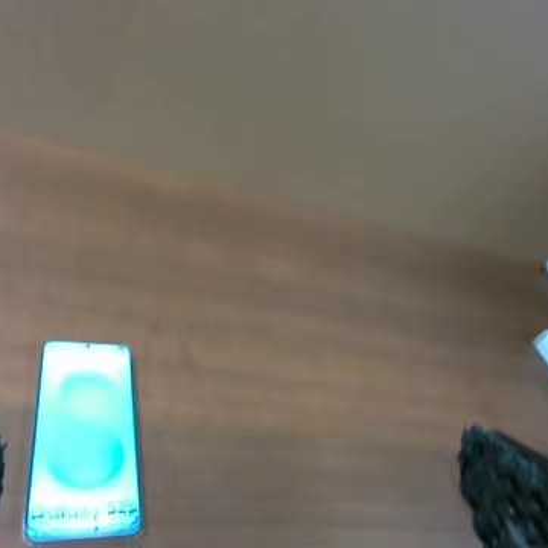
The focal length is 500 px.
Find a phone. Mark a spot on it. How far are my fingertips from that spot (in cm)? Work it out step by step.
Where the fingertips would meet: pixel (238, 449), depth: about 9.5 cm
Phone: pixel (84, 469), depth: about 32.0 cm
Forward = object depth - fingertip depth = 32.0 - 9.5 = 22.5 cm
Right of the fingertips: about -10.2 cm
Down from the fingertips: about 9.3 cm
Total distance = sqrt(forward^2 + right^2 + down^2) = sqrt(22.5^2 + (-10.2)^2 + 9.3^2) = 26.4 cm
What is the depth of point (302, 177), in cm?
68.8
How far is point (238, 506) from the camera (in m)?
0.35
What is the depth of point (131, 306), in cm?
45.6
